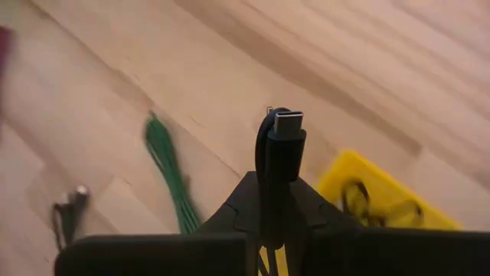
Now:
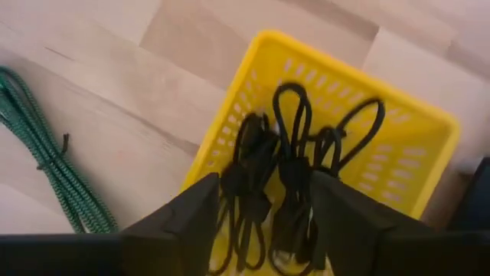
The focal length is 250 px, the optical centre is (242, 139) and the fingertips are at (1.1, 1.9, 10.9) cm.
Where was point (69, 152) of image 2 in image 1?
[188, 190]
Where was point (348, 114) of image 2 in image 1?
[395, 208]
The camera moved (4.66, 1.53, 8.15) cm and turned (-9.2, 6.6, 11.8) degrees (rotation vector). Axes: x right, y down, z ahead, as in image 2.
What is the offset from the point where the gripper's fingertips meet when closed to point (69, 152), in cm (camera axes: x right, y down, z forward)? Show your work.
In image 1: (188, 190)
Lens distortion: small
Without the rotation = (188, 190) rotated by (9.2, -6.6, -11.8) degrees = (166, 163)
Disparity in x = 166 − 69 = 97 px
Pixels from centre = 166 − 242 = -76 px
Depth = (focal length × move right − pixels from centre × move ahead) ÷ disparity = (250 × 4.66 − (-76) × 8.15) ÷ 97 = (1165 − (-619.4)) ÷ 97 = 1784.4 ÷ 97 = 18.4 cm
Right of the camera ≈ -12.9 cm
Down from the camera ≈ 1.0 cm
From the fingertips = (right, down, depth) − fingertips = (-12.9, 1.0, 18.4) − (1.1, 1.9, 10.9) = (-14.0, -0.9, 7.5) cm
Between the fingers? no
